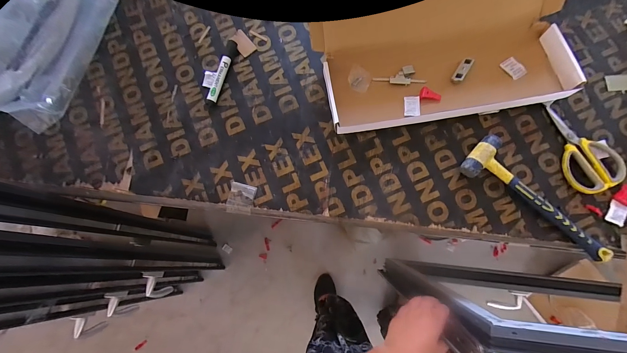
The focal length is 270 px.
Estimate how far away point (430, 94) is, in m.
0.471
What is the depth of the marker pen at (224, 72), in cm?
49.9
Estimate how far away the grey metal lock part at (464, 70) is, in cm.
48.0
